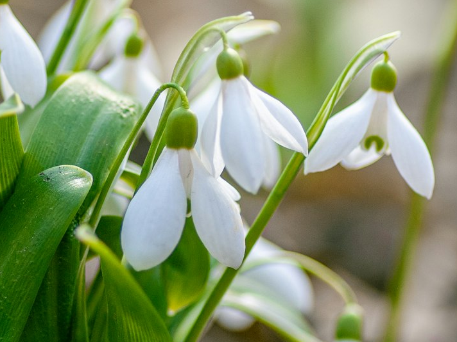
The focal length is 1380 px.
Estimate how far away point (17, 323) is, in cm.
26.2
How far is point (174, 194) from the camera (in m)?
0.253
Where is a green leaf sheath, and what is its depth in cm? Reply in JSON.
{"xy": [95, 150], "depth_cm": 27.5}
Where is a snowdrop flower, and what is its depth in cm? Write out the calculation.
Pixel: (171, 203)
Edge pixels: (163, 259), (187, 109)
Size in the image = sqrt((187 - 163)^2 + (259 - 109)^2) = 152 px
Physical size: about 2.8 cm
Distance from the camera = focal length * physical size / size in the image = 1380 * 2.8 / 152 = 25.4 cm
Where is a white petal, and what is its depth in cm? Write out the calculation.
Pixel: (155, 214)
Edge pixels: (139, 270), (174, 149)
Size in the image = sqrt((174 - 139)^2 + (270 - 149)^2) = 126 px
Physical size: about 2.3 cm
Distance from the camera = focal length * physical size / size in the image = 1380 * 2.3 / 126 = 25.2 cm
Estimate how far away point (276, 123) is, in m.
0.260
